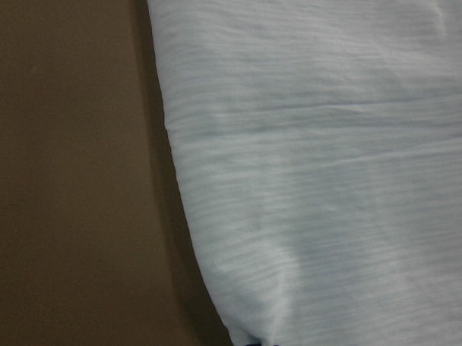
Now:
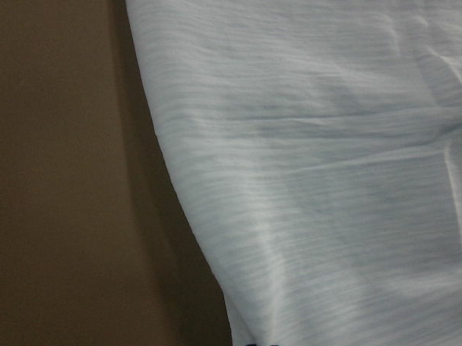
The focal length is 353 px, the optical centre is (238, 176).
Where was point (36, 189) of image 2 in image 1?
[67, 181]
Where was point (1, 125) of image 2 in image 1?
[26, 106]
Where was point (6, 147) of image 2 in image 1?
[32, 132]
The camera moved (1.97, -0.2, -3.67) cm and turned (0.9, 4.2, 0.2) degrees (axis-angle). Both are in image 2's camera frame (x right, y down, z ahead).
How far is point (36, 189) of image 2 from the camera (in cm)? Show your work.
Match in image 1: (67, 181)
Lens distortion: small
Corrected for the turn = (67, 181) rotated by (-0.9, -4.2, -0.2) degrees = (34, 188)
Disparity in x = 34 - 36 = -2 px, too small to triangulate
Depth: about 19.4 cm
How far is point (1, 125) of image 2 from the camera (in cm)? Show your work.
Match in image 1: (26, 106)
Lens distortion: small
Corrected for the turn = (26, 106) rotated by (-0.9, -4.2, -0.2) degrees = (-10, 109)
Disparity in y = 109 - 125 = -16 px
Pixels from centre = 109 - 176 = -67 px
Depth = (focal length * move down - pixels from centre * move ahead) / disparity = (353 * (-0.2) - (-67) * (-3.67)) / (-16) = (-70.6 - 245.89) / (-16) = -316.49 / (-16) = 19.8 cm
